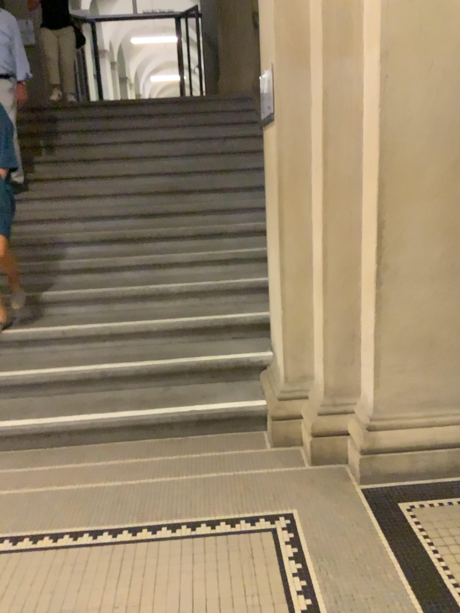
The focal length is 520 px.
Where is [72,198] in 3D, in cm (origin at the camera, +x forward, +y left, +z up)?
(455, 139, 89)

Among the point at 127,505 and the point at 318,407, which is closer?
the point at 127,505

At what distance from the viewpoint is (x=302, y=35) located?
2.20 m

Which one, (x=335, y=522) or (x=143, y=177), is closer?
(x=335, y=522)

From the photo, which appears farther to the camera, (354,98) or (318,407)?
(318,407)

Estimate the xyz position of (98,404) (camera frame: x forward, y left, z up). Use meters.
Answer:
(2.85, 0.72, -0.58)

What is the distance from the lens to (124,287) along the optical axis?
3637 millimetres

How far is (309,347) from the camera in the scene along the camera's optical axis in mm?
2586

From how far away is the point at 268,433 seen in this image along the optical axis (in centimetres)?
262

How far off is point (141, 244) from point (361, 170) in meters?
2.23

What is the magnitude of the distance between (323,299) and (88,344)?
156cm

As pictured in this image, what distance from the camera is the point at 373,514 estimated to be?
2088mm

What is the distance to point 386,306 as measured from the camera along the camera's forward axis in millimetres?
2178

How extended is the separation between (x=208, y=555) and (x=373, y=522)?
661 mm

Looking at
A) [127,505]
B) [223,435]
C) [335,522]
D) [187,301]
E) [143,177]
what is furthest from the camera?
[143,177]

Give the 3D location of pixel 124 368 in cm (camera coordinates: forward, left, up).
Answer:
(305, 62, -41)

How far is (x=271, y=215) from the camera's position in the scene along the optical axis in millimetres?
2727

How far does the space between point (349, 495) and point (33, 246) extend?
300 centimetres

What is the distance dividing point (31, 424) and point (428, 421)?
2002mm

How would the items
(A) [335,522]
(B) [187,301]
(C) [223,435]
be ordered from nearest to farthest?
1. (A) [335,522]
2. (C) [223,435]
3. (B) [187,301]

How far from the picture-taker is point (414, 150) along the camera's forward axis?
2.02 meters

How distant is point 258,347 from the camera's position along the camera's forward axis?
124 inches

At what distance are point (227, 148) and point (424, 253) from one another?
3226 mm
